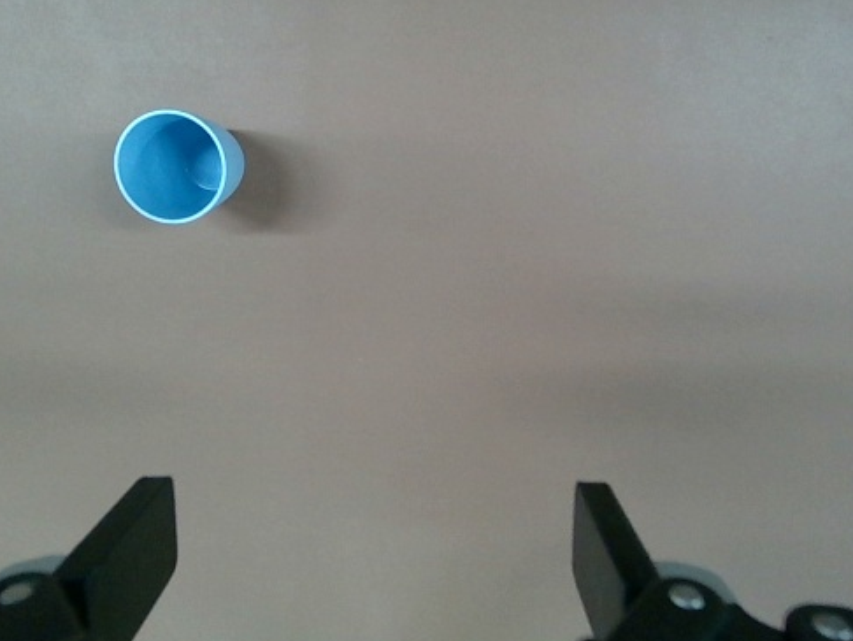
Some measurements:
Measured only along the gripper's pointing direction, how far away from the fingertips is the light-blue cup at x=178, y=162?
15.8 inches

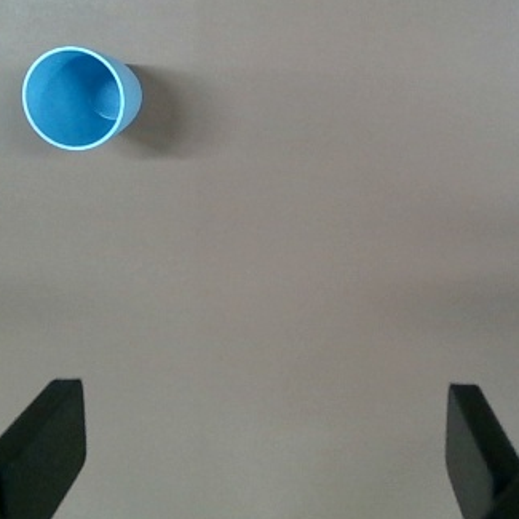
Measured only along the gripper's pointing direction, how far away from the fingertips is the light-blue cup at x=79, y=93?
15.6 inches

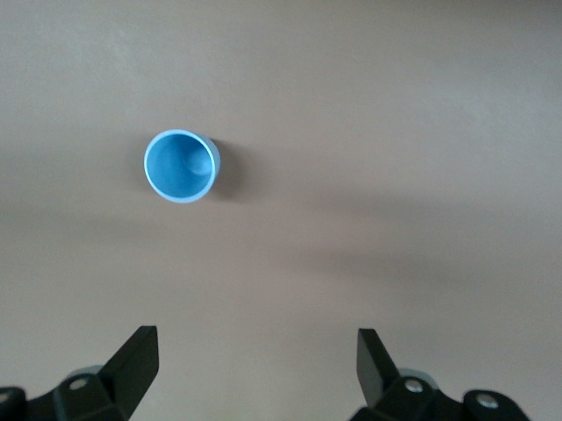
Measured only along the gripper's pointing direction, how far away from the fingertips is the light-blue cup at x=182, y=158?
12.1 inches

